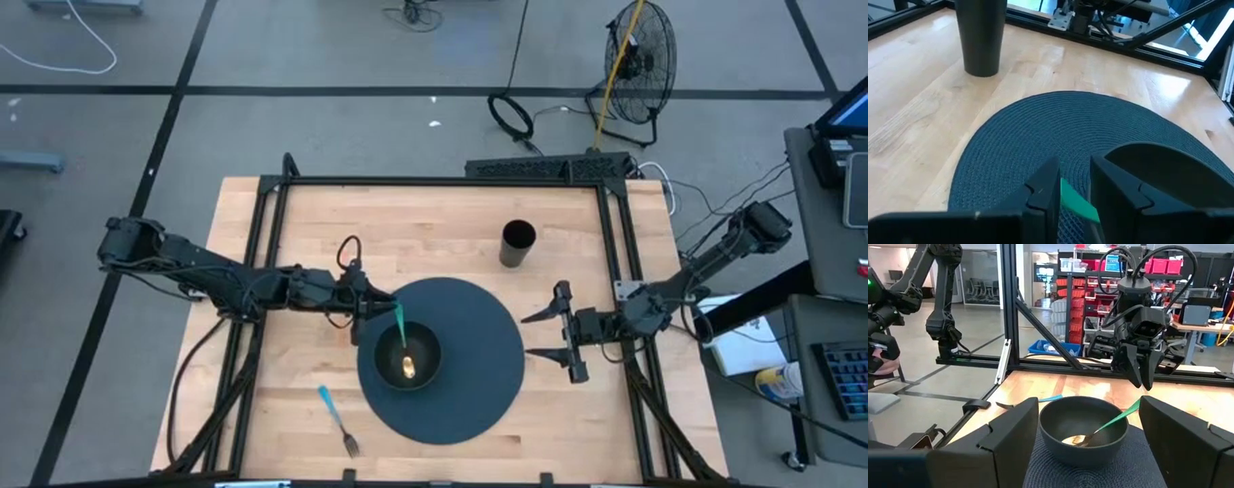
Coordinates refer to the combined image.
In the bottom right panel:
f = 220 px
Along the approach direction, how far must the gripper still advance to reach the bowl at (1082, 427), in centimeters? The bowl at (1082, 427) is 26.4cm ahead.
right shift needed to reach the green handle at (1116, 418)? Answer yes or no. yes
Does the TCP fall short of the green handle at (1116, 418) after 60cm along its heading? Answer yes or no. no
